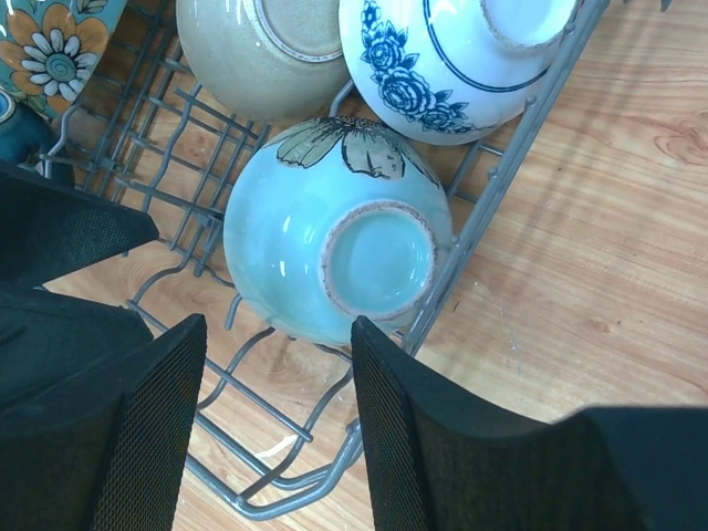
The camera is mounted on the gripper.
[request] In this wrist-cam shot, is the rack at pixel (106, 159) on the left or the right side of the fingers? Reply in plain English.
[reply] Left, judging by the image.
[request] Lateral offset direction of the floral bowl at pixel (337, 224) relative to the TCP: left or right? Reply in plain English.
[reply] For the floral bowl at pixel (337, 224), it's right.
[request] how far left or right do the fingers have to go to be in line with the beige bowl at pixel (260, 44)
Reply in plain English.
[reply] Close to 1.2 centimeters to the left.
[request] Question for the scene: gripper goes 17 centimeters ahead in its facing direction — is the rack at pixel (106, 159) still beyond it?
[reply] yes
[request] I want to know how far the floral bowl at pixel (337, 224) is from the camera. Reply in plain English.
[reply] The camera is 18.7 centimeters from the floral bowl at pixel (337, 224).
